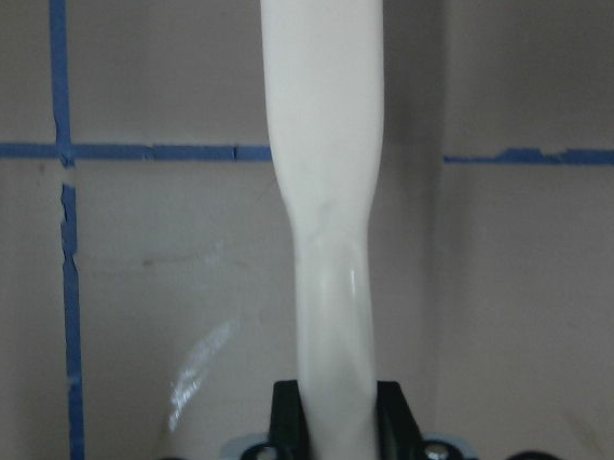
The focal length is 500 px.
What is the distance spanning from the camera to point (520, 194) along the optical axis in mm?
325

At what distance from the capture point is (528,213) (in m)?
0.327

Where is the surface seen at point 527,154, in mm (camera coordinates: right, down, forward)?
(140, -48, 322)

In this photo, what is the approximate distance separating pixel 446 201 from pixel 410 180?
27 mm

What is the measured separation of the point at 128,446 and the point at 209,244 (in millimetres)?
157

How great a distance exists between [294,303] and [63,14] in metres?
0.236

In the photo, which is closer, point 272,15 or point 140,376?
point 272,15

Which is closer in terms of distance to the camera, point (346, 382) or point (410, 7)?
point (346, 382)

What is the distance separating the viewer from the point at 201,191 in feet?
1.071

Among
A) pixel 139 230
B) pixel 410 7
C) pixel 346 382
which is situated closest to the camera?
pixel 346 382

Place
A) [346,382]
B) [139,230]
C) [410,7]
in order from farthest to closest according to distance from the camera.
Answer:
1. [139,230]
2. [410,7]
3. [346,382]

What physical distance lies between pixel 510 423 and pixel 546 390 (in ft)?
0.110

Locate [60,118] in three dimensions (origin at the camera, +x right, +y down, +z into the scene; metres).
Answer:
(-0.158, -0.072, 0.320)

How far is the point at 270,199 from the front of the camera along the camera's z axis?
32.7cm

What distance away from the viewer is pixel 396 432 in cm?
12.8

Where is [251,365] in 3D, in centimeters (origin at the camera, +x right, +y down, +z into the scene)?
(-3.8, 9.3, 34.3)

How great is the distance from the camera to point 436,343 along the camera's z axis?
34.0 cm

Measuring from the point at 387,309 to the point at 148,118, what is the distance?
20.0cm

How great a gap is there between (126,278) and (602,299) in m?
0.317

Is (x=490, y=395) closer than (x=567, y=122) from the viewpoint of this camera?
No

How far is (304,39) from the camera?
0.519ft

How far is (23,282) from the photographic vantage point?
1.102ft

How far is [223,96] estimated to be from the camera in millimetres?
318
